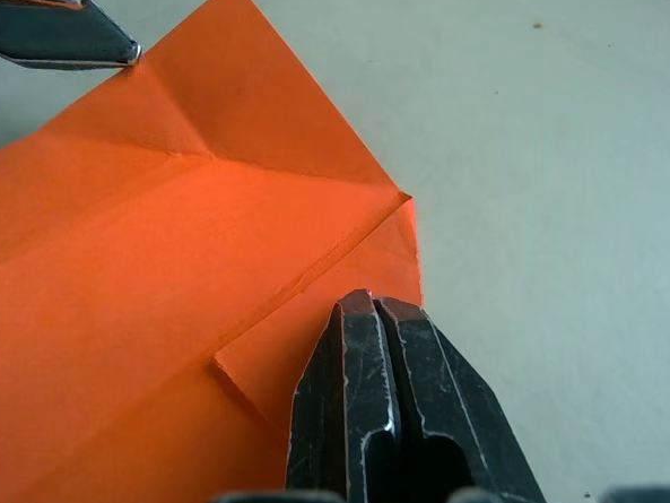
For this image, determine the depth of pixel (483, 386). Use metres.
The depth is 0.067 m.

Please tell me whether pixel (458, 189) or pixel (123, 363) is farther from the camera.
Pixel (458, 189) is the more distant one.

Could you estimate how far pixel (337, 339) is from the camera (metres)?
0.074 m from the camera.

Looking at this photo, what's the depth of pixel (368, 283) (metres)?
About 0.110 m from the camera.

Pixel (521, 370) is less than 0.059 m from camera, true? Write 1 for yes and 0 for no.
0

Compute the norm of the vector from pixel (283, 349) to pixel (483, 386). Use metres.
It's about 0.047 m.

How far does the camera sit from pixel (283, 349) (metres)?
0.099 m, roughly.

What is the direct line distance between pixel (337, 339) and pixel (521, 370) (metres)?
~0.051 m

